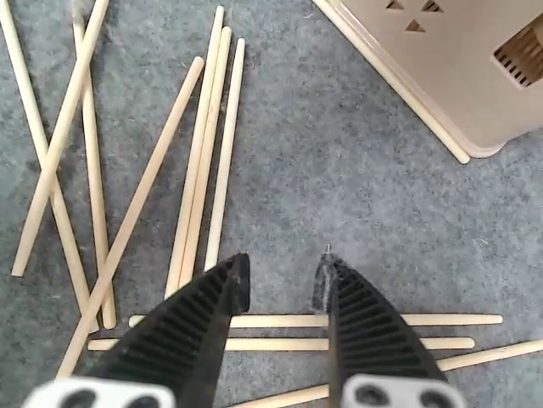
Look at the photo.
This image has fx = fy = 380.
(1) Range to the surface at (453, 312)? Roughly is fine.
Solution: 0.21 meters
(2) From the viewpoint of this shot, is the surface at (266, 141) under 0.32 meters away? Write 1 for yes and 0 for no.
Solution: 1
(3) Please determine how far apart the surface at (261, 326) and the surface at (92, 212) are. Roughly is fine.
Solution: 0.10 meters
(4) How far is the surface at (261, 326) from me, looking through this camera? Roughly is fine.
Solution: 0.19 meters
(5) camera to the surface at (92, 212) distance pls
Roughly is fine.
Solution: 0.19 meters
(6) Straight-line distance, the surface at (453, 312) to the surface at (339, 338)? Roughly is fine.
Solution: 0.15 meters
(7) In this picture, how far from the camera is the surface at (72, 184)? Roughly is fine.
Solution: 0.19 meters
(8) what's the real distance the surface at (266, 141) to the surface at (41, 369)
Roughly is fine.
Solution: 0.15 meters
